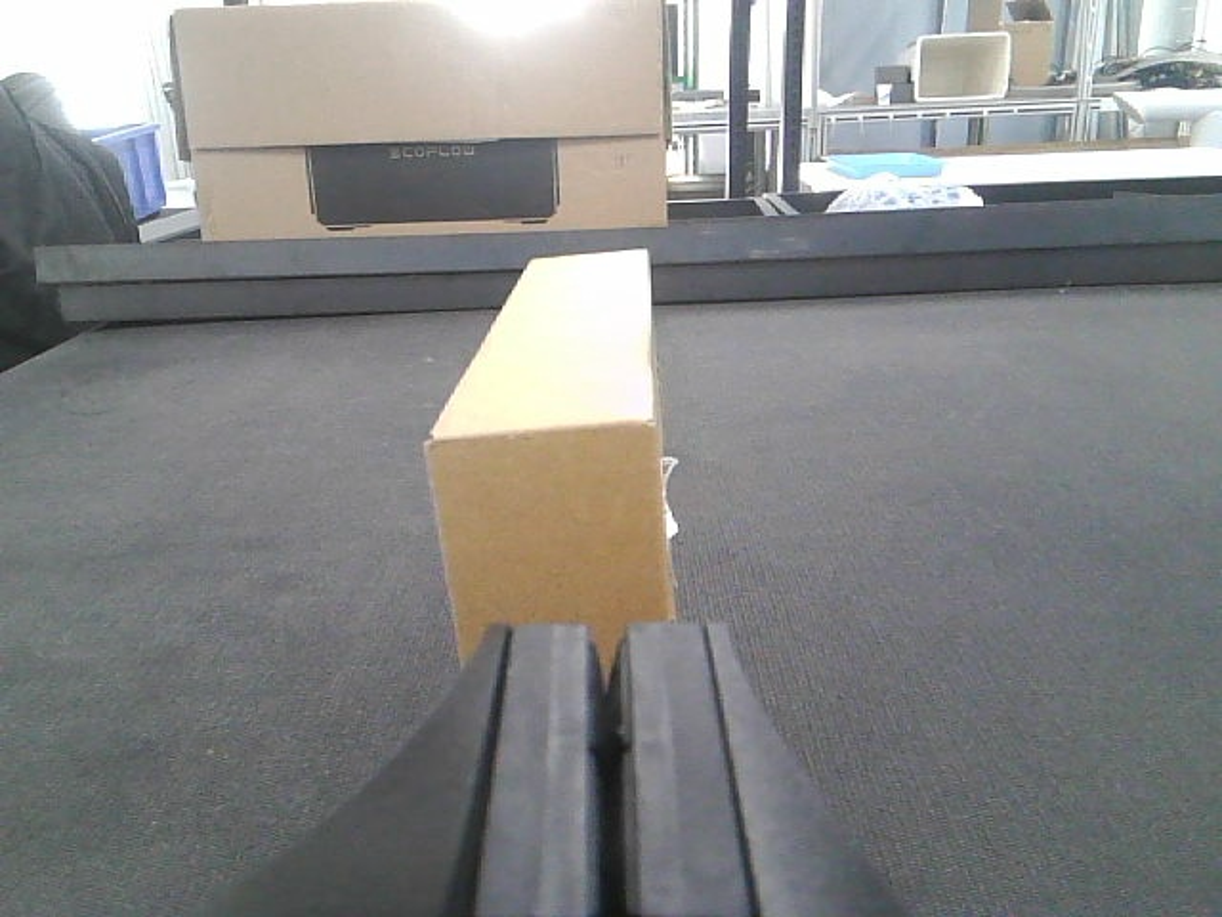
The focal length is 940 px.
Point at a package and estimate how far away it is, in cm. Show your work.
Position in the image: (558, 449)
Endpoints: (427, 474), (662, 456)
Size in the image = √((662 - 427)² + (474 - 456)²) = 236 px
Real size ≈ 5.4 cm
Distance from the camera = focal length · real size / size in the image = 940 · 5.4 / 236 = 21.5 cm
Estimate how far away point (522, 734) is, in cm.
8.9
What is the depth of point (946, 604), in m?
0.425
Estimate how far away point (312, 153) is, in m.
0.946
